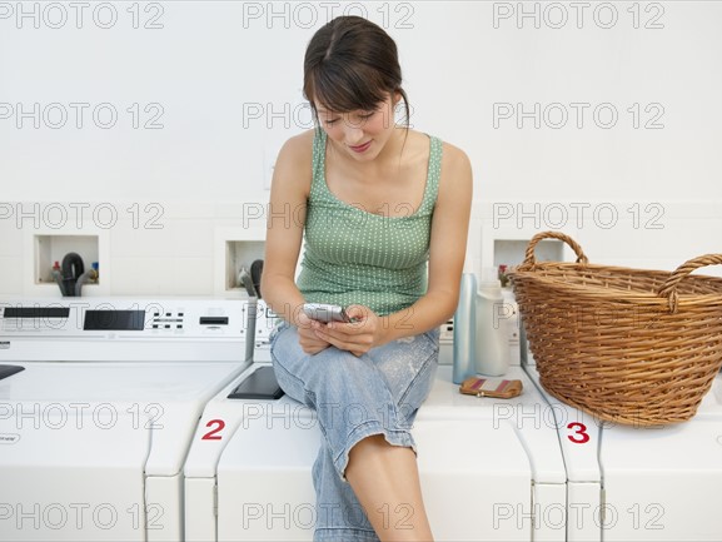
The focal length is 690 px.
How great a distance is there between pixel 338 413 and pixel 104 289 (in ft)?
3.66

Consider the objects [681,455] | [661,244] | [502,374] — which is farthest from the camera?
[661,244]

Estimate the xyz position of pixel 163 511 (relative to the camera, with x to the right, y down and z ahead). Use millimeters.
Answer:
(-372, 452, 1304)

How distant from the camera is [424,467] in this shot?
1284 millimetres

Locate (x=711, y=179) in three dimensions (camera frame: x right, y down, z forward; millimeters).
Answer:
(1032, -269, 2033)

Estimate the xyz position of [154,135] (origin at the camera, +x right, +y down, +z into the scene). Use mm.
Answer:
(-622, -407, 2092)

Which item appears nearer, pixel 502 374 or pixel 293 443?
pixel 293 443

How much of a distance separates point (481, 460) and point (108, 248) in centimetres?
130

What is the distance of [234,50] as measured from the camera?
2.07 m

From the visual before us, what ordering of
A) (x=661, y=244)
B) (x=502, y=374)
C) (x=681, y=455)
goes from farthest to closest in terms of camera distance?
(x=661, y=244), (x=502, y=374), (x=681, y=455)

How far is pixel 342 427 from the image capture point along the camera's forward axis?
121 centimetres

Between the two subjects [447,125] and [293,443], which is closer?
[293,443]

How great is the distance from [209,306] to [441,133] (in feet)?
2.77

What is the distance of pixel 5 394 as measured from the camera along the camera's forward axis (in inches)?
58.0

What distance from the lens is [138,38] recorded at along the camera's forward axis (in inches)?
82.0

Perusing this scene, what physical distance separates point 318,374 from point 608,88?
1.31 m

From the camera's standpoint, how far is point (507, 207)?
6.54 feet

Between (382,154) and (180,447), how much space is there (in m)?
0.73

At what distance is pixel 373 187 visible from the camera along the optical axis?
4.94ft

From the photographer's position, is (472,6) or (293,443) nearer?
(293,443)

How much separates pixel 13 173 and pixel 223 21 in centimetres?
80

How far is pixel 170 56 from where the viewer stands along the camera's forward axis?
208 cm

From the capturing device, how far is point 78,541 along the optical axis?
132cm
